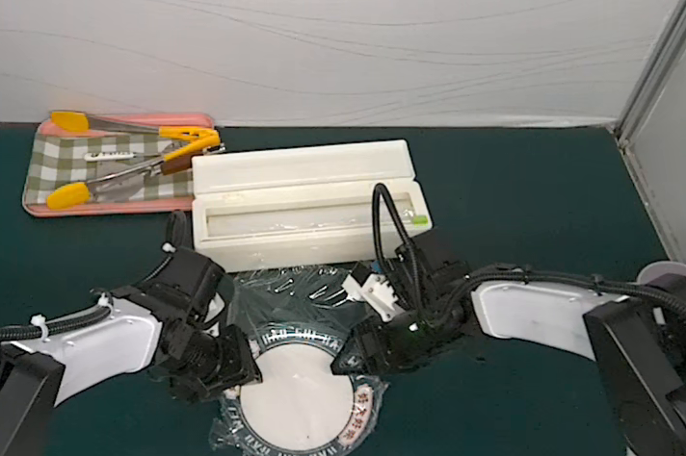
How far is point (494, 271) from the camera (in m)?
0.741
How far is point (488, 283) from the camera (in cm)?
69.6
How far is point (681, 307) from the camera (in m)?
0.540
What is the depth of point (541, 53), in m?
1.167
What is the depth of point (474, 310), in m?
0.720
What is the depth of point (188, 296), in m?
0.759
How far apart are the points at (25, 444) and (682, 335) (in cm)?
50.2
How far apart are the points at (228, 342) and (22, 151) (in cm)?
55.6
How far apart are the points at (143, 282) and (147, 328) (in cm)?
11.6
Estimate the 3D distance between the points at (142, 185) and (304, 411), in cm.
46.0
